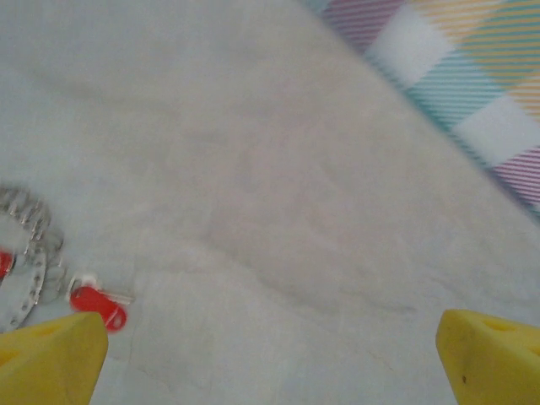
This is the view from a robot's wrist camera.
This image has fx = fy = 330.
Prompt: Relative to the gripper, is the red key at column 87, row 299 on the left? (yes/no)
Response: Yes.

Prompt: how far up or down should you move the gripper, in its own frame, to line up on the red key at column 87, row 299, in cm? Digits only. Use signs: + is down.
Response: 11.8

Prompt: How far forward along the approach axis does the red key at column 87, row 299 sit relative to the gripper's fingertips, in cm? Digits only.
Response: 13.9

